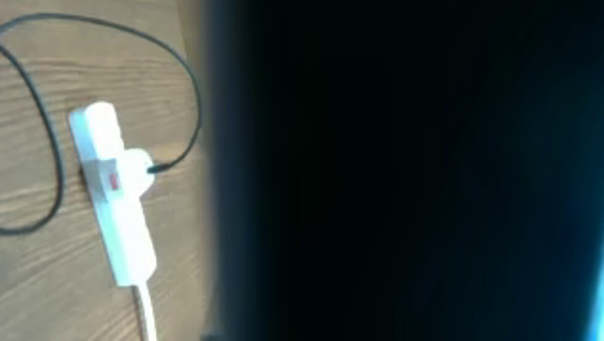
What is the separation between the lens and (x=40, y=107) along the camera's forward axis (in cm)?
62.3

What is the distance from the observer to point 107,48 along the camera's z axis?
0.767 metres

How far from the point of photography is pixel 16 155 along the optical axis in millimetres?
578

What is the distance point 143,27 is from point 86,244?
347 mm

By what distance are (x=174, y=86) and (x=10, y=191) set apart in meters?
0.405

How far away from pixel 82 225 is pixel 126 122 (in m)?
0.170

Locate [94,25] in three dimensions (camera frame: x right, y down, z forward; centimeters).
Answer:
(-24.8, -17.3, 74.7)

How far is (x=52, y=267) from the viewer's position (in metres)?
0.600

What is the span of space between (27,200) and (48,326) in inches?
4.67

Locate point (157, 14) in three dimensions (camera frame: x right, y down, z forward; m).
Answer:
(-0.212, -0.230, 0.917)

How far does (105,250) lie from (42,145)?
14.2cm

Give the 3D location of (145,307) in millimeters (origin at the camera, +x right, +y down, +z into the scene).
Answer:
(-186, 164, 748)

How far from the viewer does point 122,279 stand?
0.711 meters

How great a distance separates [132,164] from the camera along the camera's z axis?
0.667 meters

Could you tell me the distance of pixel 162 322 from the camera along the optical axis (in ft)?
2.581

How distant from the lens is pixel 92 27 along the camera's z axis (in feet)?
2.433

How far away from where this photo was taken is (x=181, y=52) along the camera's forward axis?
979mm

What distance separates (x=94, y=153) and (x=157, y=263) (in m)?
0.190
